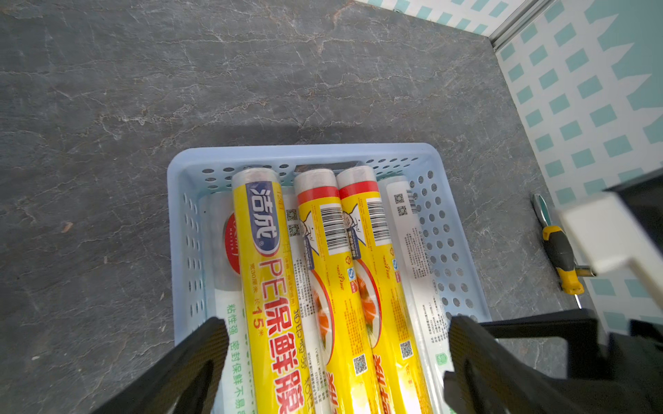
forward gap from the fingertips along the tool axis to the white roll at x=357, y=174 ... 5.6 inches.
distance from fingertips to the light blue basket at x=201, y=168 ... 5.7 inches.
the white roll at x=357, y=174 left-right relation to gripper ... Right.
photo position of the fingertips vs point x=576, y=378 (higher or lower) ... Higher.
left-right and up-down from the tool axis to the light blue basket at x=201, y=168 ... 3.9 inches to the left, then 1.2 inches up.
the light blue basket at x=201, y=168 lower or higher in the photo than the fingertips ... Higher.
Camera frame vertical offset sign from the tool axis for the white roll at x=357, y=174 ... Up.
